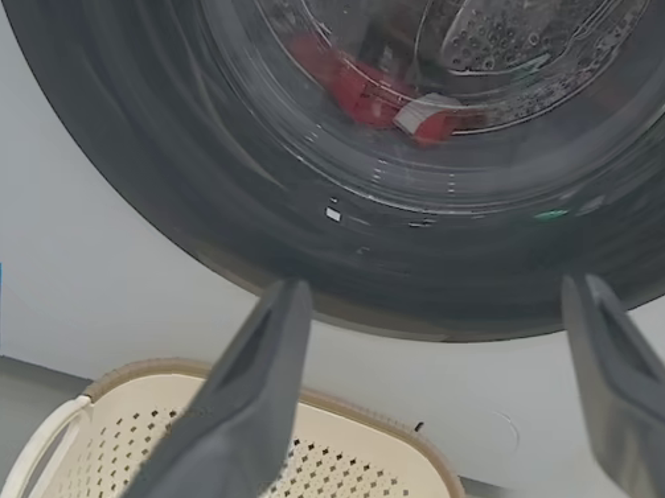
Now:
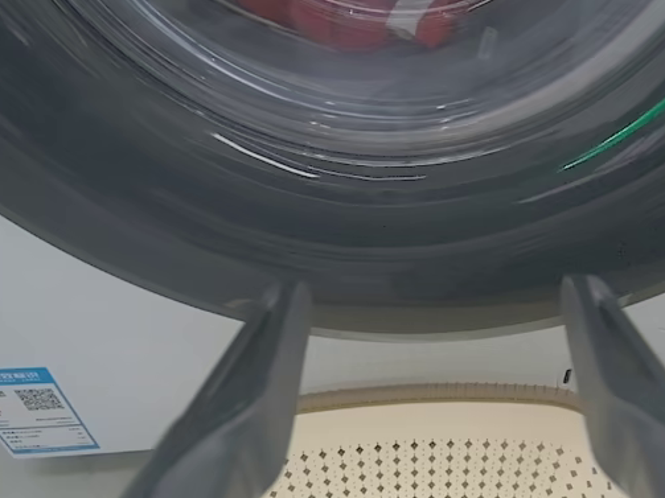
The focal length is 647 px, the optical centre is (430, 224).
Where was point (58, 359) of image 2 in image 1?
[19, 263]
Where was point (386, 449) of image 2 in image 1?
hidden
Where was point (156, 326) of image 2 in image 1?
[120, 266]
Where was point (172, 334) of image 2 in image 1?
[129, 277]
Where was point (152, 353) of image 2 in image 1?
[102, 286]
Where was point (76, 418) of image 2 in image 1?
out of view
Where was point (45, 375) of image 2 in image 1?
out of view
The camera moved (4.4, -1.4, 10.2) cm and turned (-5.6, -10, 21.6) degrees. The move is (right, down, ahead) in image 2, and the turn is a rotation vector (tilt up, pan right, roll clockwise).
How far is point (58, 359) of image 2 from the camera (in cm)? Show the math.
Same point in image 1: (19, 263)
Lens distortion: too large to triangulate
Depth by eye ≈ 40.8 cm
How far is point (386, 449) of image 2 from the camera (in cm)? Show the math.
Same point in image 1: hidden, so can't triangulate
Depth by eye ≈ 38.5 cm
